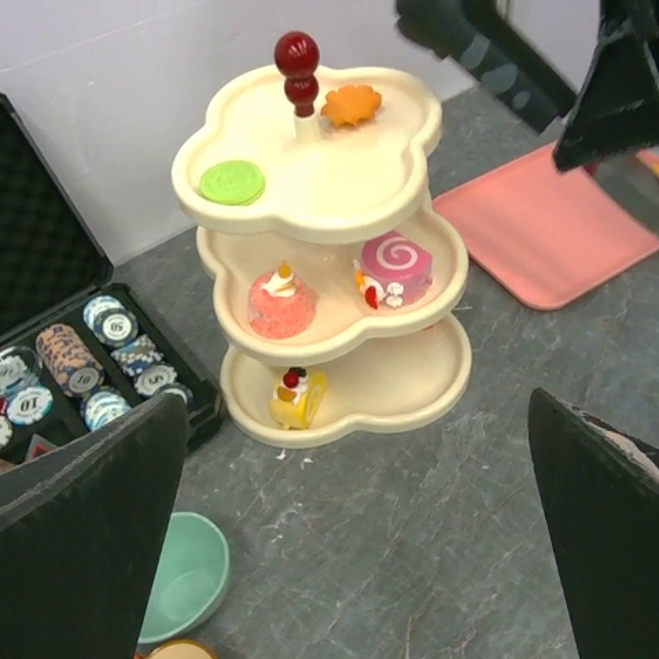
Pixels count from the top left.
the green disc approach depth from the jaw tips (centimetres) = 25.6
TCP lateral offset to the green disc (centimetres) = left by 8.7
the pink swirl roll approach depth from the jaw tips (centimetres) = 26.2
